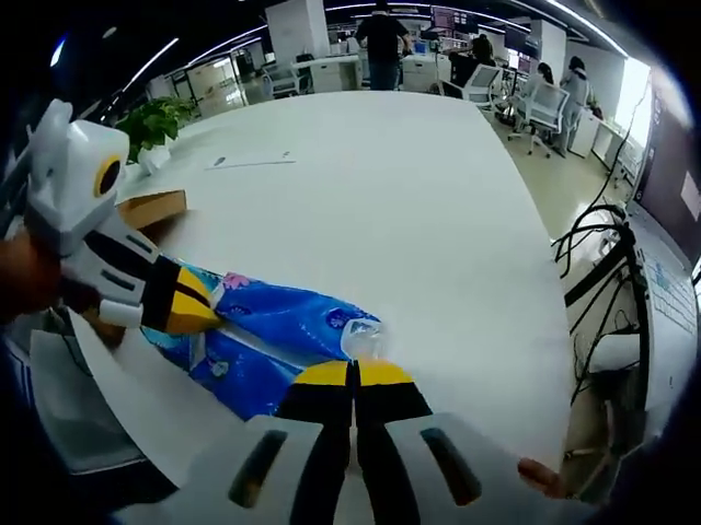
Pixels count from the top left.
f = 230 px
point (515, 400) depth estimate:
5.8in
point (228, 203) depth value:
14.5in
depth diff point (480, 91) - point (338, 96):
32.8in
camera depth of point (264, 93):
139.1in
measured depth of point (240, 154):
19.6in
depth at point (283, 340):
4.8in
